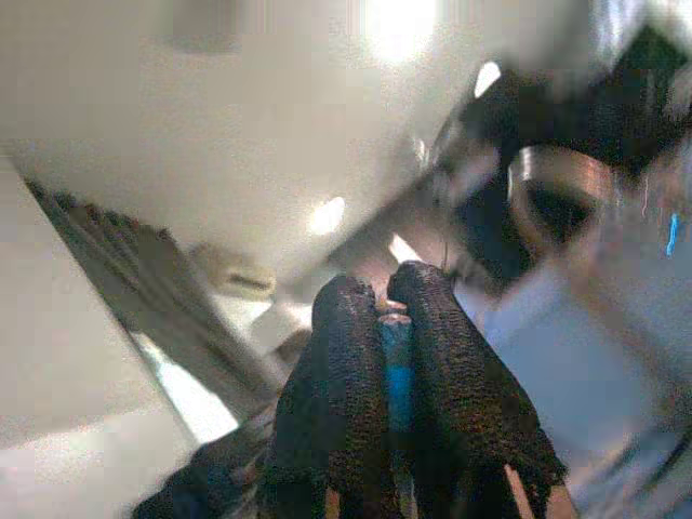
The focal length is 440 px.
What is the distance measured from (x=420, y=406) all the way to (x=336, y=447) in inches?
0.67

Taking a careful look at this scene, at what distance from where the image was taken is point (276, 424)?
0.207ft

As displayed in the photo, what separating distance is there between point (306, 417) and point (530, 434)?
3.0 cm

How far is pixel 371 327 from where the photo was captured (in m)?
0.07

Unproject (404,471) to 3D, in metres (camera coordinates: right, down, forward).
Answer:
(0.009, 0.034, 0.070)

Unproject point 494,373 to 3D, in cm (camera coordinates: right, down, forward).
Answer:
(2.1, 1.6, 6.3)

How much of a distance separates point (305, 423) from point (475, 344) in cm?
2.8

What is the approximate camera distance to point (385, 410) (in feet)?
0.20

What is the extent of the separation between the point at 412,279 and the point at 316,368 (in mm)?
28

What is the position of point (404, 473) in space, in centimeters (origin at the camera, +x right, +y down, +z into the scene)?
(0.9, 3.4, 6.9)

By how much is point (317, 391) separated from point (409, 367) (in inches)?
0.69

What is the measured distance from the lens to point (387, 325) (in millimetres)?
75

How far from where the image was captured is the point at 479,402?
2.37 inches

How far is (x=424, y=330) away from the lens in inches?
2.79

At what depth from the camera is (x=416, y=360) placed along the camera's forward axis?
7.0 cm

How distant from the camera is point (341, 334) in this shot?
69 millimetres

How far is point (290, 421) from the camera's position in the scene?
6.1cm
